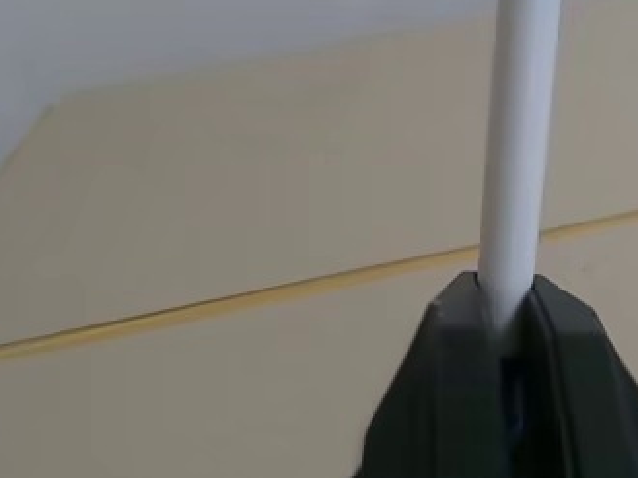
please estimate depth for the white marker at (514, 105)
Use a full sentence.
In camera coordinates, the white marker at (514, 105) has a depth of 0.112 m.

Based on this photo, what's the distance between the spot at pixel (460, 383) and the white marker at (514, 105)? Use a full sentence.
The distance separating the spot at pixel (460, 383) and the white marker at (514, 105) is roughly 0.044 m.

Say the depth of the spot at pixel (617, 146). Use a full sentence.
The spot at pixel (617, 146) lies at roughly 0.548 m from the camera.

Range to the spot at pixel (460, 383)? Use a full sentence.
The camera sees the spot at pixel (460, 383) at a depth of 0.093 m.

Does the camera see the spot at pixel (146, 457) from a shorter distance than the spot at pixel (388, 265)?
Yes.

